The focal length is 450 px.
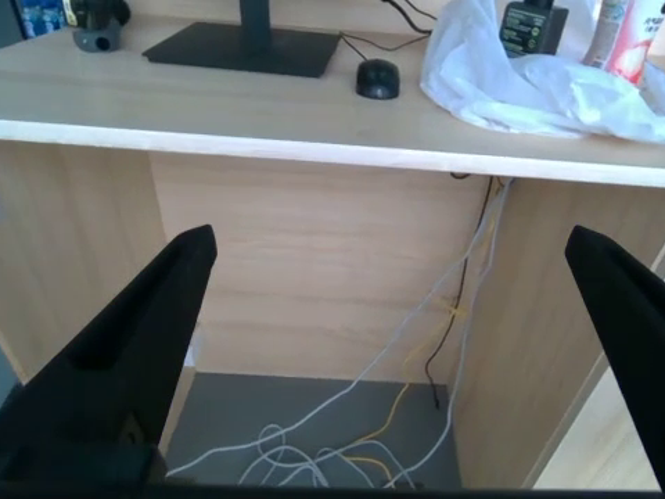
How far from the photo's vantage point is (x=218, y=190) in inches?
37.65

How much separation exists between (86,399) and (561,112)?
443mm

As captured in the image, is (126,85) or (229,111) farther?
(126,85)

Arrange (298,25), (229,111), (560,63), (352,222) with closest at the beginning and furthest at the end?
(560,63), (229,111), (298,25), (352,222)

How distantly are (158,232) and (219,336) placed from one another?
37.9cm

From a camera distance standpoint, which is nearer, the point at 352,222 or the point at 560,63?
the point at 560,63

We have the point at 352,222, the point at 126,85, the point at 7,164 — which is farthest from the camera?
the point at 352,222

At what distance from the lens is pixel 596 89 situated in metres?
0.383

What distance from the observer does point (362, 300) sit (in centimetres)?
112.6

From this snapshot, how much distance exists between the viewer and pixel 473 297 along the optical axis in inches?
41.70

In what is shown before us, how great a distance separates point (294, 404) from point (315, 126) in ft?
3.193

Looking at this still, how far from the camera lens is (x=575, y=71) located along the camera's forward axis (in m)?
0.386

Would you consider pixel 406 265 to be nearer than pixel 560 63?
No

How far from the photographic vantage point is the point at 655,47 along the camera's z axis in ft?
2.575

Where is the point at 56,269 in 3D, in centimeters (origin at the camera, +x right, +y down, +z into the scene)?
(-41.7, 3.2, 70.3)

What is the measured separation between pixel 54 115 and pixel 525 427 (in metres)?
0.817

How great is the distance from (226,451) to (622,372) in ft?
3.976

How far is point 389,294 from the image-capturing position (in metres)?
1.111

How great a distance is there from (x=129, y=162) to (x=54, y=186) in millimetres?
191

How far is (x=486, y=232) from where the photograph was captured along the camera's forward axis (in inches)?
37.19

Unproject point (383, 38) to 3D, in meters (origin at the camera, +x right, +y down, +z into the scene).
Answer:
(0.081, -0.339, 0.731)

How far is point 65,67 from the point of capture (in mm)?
547

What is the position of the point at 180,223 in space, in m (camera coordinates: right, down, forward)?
(-0.334, -0.052, 1.012)
